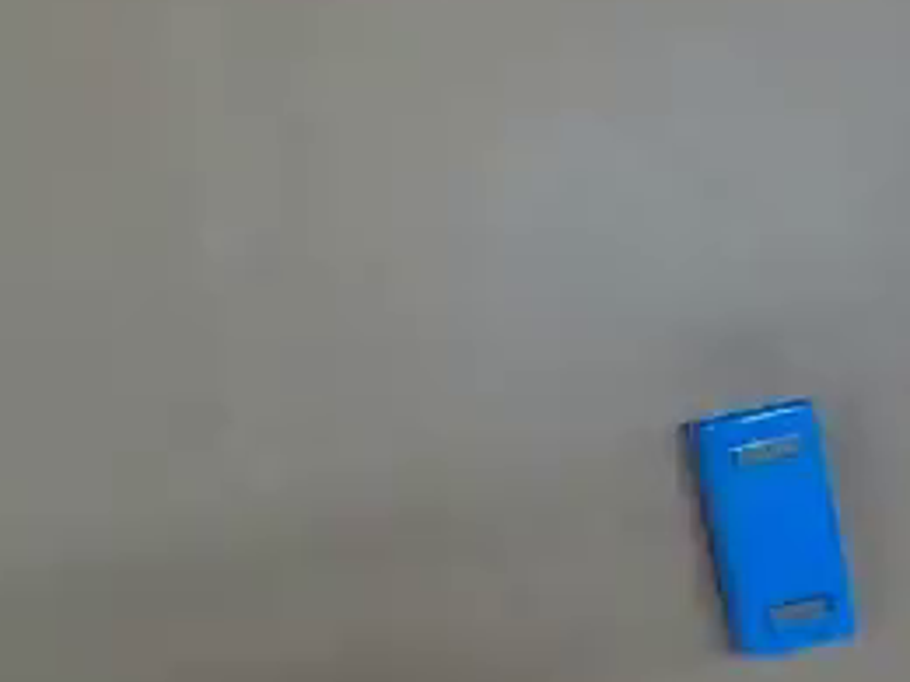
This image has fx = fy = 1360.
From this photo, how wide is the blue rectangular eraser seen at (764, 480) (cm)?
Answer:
5.5 centimetres
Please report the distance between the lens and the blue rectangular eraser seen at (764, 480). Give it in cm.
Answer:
59.6 centimetres
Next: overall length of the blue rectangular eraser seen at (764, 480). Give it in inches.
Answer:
4.2 inches
